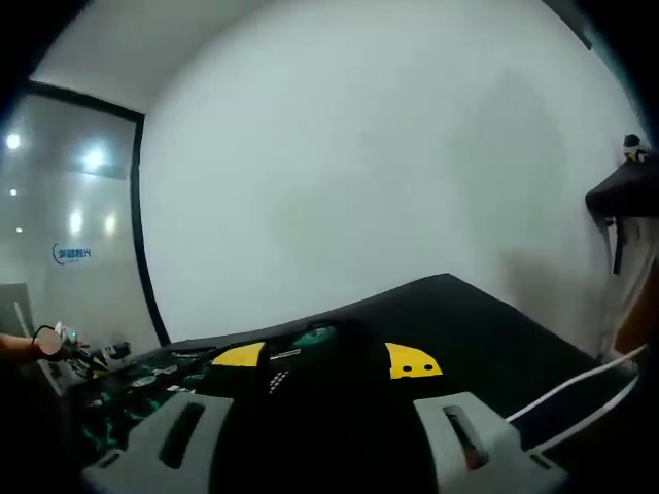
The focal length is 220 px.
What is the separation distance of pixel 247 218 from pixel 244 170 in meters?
0.17

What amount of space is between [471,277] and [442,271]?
0.286 feet

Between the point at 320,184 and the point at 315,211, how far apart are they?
7.7 centimetres

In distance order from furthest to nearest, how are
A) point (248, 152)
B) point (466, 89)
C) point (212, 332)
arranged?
1. point (212, 332)
2. point (248, 152)
3. point (466, 89)

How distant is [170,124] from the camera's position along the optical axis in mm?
822

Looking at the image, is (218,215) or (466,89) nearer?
(466,89)

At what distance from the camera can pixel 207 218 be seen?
0.73 meters

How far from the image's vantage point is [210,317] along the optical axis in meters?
0.75

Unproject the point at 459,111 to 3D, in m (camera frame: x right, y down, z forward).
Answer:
(0.383, -0.387, 0.451)

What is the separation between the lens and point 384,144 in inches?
20.92

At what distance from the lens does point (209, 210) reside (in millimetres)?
723

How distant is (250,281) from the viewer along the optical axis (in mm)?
679

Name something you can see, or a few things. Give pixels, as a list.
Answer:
- toolbox [124, 386]
- white cable [563, 386]

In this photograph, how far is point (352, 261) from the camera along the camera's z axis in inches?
22.72

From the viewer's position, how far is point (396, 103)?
1.670 ft

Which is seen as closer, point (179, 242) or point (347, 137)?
point (347, 137)

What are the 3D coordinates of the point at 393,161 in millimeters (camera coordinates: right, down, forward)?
(178, -226, 527)

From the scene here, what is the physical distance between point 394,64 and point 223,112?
0.67 m
